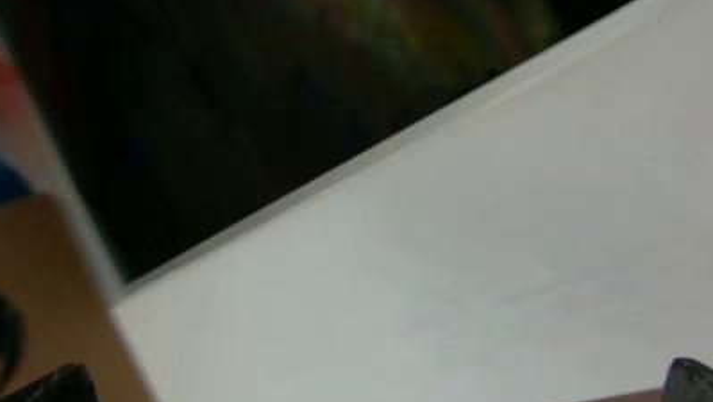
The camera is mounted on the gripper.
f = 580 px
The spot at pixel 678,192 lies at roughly 55.6 centimeters from the camera.
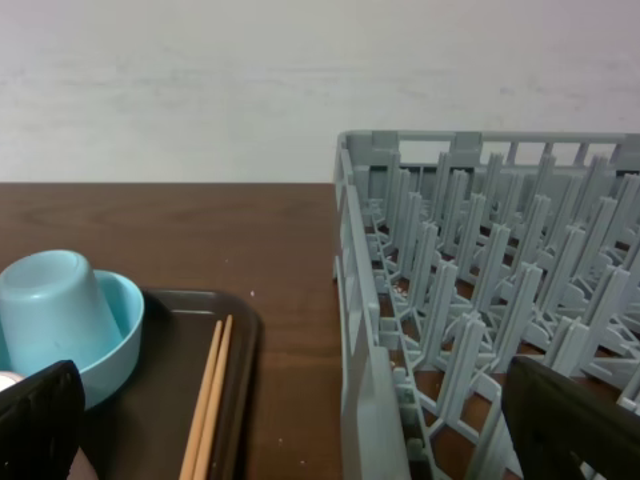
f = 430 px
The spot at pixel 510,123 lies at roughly 59.4 centimeters from the camera.
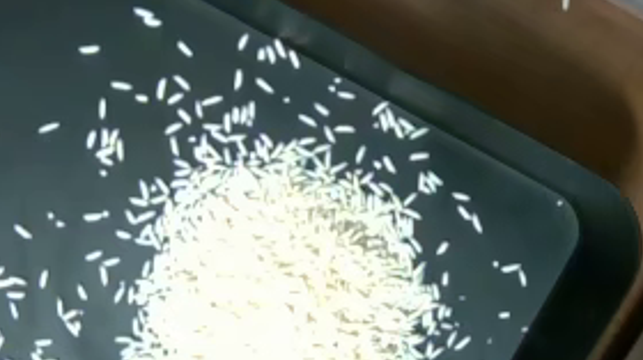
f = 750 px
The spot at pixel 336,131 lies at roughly 26.1 centimeters from the camera.
